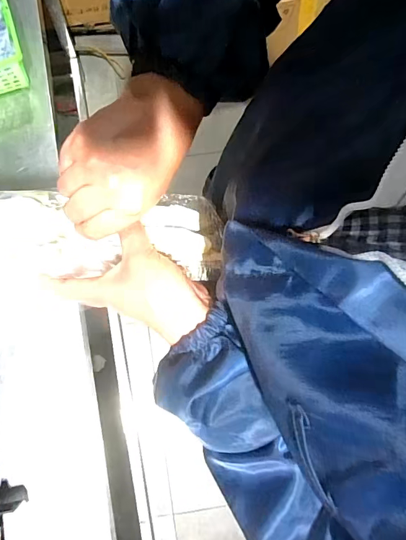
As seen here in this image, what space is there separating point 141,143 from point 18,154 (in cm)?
51.6

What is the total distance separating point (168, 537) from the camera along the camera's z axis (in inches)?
54.28

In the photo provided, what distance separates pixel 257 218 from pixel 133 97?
5.40 inches

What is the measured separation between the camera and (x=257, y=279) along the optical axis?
0.733 feet

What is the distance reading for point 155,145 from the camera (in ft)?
0.91

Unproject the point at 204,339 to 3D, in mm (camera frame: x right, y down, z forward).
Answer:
(-2, 48, 304)

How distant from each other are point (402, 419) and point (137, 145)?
0.22 metres

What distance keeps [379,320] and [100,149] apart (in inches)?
7.94

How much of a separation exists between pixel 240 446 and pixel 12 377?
49.0 cm

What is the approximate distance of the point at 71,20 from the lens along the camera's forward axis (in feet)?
4.05

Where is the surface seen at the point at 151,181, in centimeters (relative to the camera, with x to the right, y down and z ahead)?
(-3.9, -6.7, 27.4)

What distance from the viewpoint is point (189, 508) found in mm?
1410

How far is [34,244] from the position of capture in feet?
1.18

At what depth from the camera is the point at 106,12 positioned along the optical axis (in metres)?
1.25

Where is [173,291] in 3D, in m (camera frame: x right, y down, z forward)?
(-0.026, 0.013, 0.314)

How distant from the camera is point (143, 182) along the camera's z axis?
0.27 meters

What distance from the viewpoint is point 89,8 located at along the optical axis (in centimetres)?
122.0

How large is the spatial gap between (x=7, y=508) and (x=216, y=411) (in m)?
0.47
